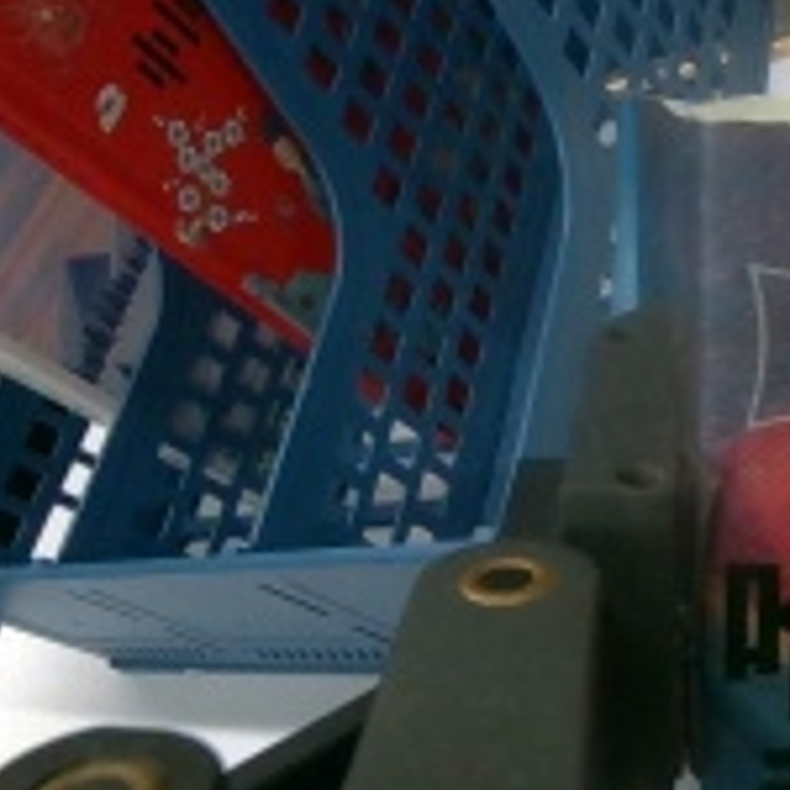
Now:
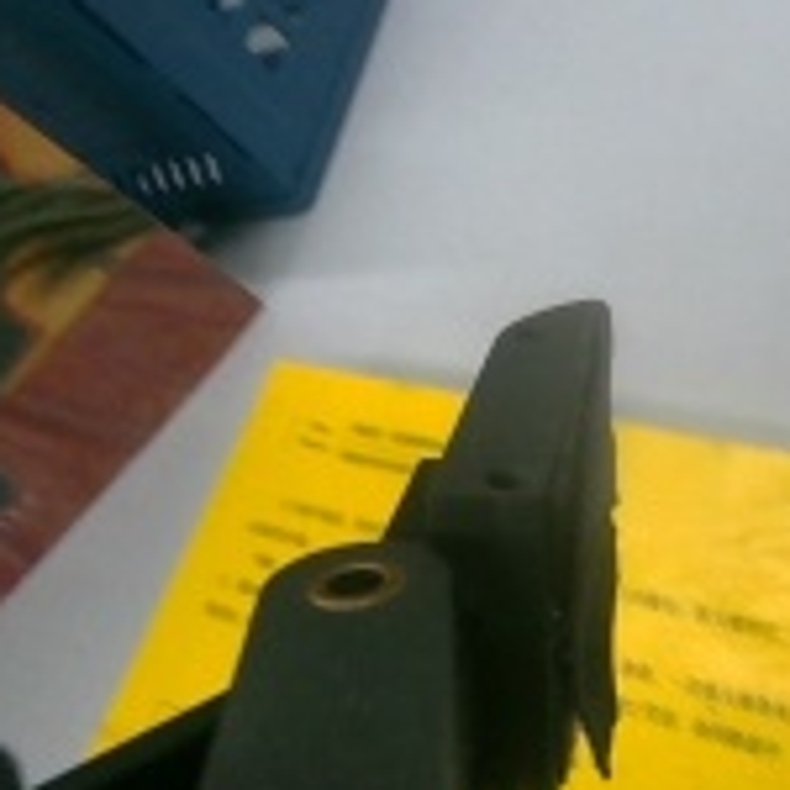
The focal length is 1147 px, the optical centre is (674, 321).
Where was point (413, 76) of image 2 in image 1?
hidden
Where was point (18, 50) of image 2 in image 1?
hidden
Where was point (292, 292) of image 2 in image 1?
hidden
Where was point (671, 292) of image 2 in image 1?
out of view
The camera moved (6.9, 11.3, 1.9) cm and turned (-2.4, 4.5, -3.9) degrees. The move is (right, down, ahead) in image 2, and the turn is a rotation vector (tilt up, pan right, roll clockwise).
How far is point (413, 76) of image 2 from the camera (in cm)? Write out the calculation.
In image 1: hidden, so can't triangulate
Depth by eye ≈ 30.9 cm
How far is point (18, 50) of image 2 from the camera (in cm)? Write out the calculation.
In image 1: hidden, so can't triangulate
Depth by eye ≈ 25.7 cm
